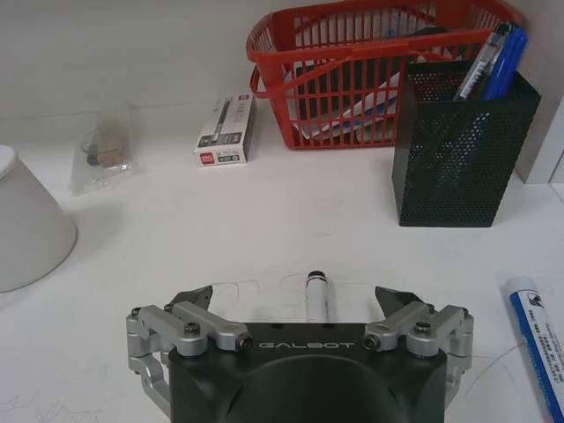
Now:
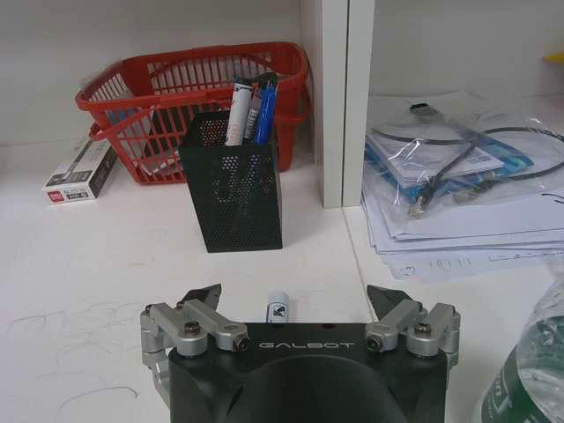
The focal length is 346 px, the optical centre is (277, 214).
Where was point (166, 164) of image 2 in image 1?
[329, 126]
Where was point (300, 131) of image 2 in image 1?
hidden
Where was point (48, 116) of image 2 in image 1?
[180, 77]
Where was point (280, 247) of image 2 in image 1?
[489, 224]
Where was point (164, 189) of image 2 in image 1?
[320, 155]
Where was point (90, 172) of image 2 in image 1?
[240, 134]
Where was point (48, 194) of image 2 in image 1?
[200, 155]
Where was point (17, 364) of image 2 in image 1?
hidden
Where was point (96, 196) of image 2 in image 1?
[247, 160]
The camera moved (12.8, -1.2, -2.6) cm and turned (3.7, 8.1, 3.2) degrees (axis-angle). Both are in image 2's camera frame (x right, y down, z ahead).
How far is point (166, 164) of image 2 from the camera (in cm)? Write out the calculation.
Match in image 1: (329, 126)
Lens distortion: small
With the camera's turn undone = (329, 126) rotated by (-3.7, -8.1, -3.2) degrees = (275, 149)
Disparity in x = 275 − 166 = 109 px
Pixels from centre = 275 − 277 = -2 px
Depth = (focal length × move right − pixels from centre × move ahead) ÷ disparity = (346 × 12.8 − (-2) × (-2.6)) ÷ 109 = (4428.8 − 5.2) ÷ 109 = 4423.6 ÷ 109 = 40.6 cm
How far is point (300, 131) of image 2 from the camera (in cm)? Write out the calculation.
Match in image 1: hidden, so can't triangulate
Estimated depth ≈ 49.9 cm
